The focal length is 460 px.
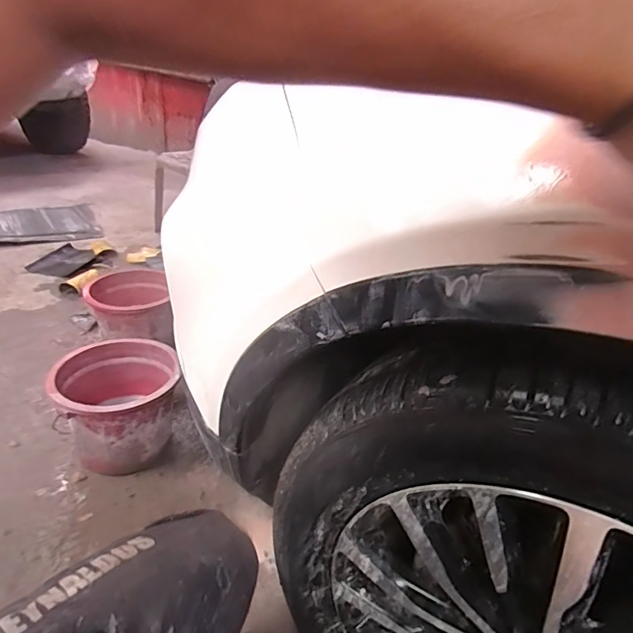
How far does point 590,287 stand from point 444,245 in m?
0.092

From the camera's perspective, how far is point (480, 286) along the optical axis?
30.5cm

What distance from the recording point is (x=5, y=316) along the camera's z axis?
60.55 inches

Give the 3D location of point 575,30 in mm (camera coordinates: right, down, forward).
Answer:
(89, -98, 159)

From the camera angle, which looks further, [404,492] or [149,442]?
[149,442]

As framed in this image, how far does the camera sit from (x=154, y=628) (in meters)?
0.475

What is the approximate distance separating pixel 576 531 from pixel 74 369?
1044 mm

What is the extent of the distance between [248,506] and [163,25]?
3.297ft

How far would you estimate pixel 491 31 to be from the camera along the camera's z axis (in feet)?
0.537

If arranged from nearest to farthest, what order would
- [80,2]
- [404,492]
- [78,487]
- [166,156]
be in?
[80,2] < [404,492] < [78,487] < [166,156]

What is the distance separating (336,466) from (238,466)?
236mm

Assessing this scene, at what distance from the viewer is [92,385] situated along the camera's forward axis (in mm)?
1085

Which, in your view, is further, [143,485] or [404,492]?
[143,485]

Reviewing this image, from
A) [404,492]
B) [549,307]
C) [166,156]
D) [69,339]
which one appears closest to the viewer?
[549,307]

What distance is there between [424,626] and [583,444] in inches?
13.40

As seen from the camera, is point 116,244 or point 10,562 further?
point 116,244

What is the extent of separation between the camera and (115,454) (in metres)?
1.001

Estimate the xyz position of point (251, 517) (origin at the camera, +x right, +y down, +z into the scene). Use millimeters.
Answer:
(-140, 433, 997)

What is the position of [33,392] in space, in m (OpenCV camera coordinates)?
(-0.755, 0.202, 1.235)

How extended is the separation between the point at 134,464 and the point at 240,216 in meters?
0.637

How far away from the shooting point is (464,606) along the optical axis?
47.9 cm

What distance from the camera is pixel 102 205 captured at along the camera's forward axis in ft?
8.581

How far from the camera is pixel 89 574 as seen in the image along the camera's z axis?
1.632 feet
